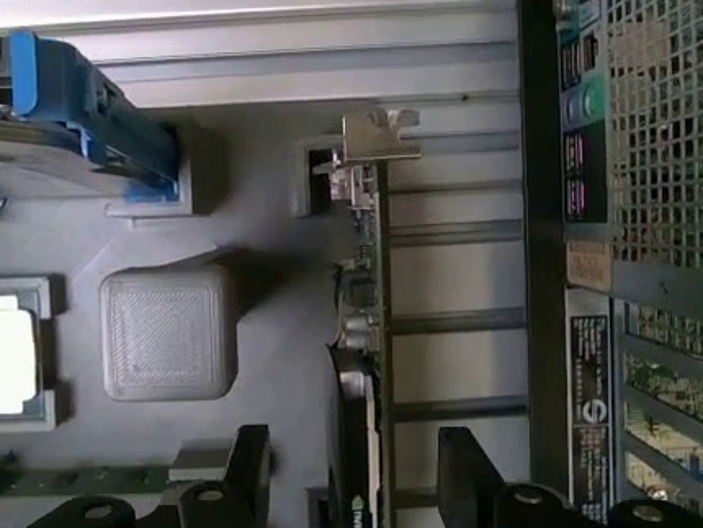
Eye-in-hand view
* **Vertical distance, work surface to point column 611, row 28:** 6.2 cm
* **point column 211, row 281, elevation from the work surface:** 14.0 cm
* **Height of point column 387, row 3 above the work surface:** 0.0 cm
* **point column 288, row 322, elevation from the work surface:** 0.0 cm
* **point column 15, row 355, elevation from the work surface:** 1.7 cm
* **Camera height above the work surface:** 28.3 cm
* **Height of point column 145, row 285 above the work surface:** 14.3 cm
